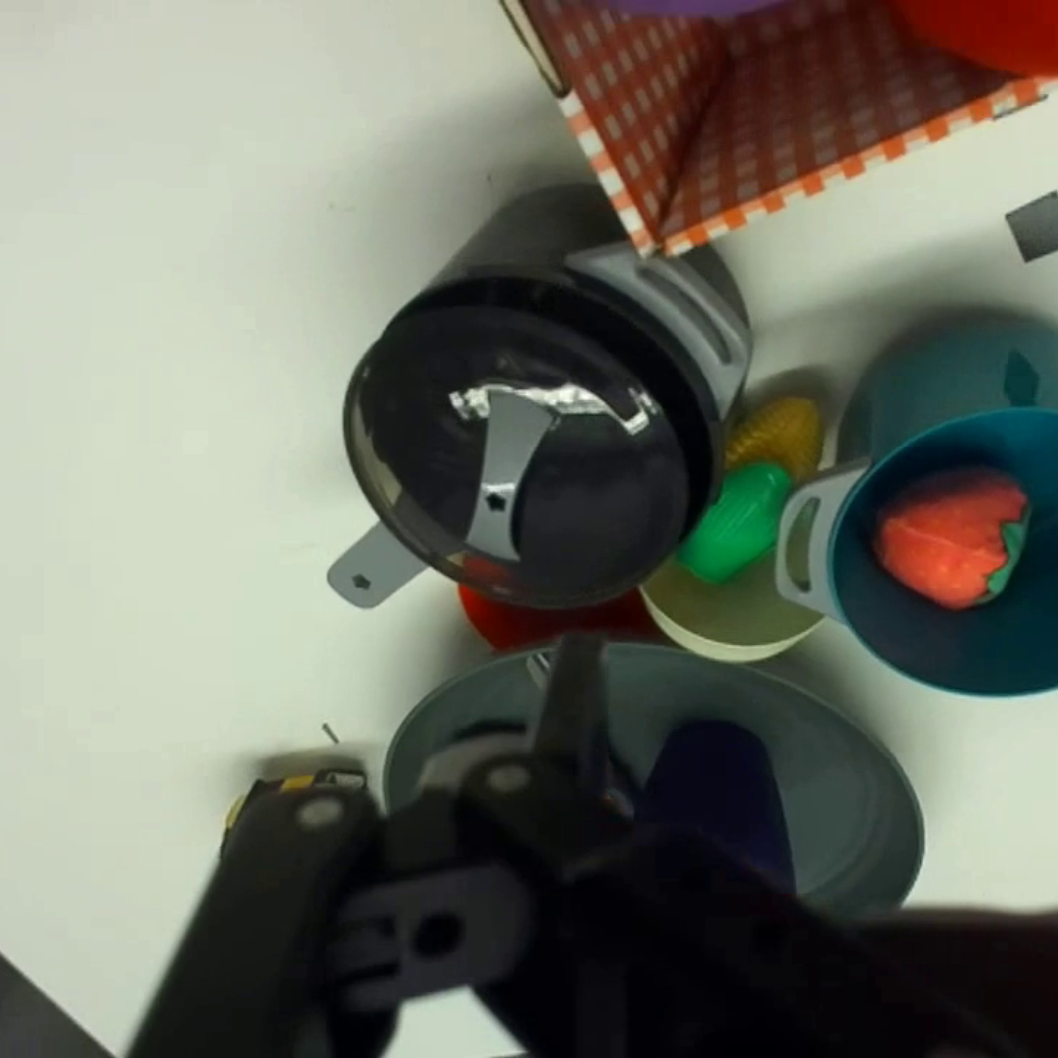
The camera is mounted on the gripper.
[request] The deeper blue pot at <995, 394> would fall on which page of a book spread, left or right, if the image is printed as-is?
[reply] right
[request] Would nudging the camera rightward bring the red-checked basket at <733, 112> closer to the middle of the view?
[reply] yes
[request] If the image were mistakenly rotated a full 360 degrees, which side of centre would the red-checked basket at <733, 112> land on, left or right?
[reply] right
